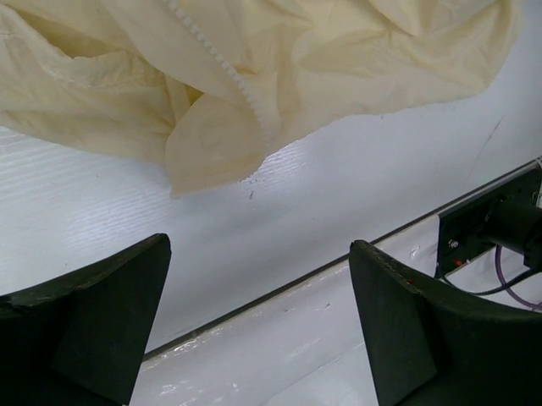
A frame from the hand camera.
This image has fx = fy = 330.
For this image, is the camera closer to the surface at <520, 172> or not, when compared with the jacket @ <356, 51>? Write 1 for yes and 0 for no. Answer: 0
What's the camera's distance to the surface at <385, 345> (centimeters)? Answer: Approx. 10.1 cm
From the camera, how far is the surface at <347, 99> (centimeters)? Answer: Approx. 28.8 cm
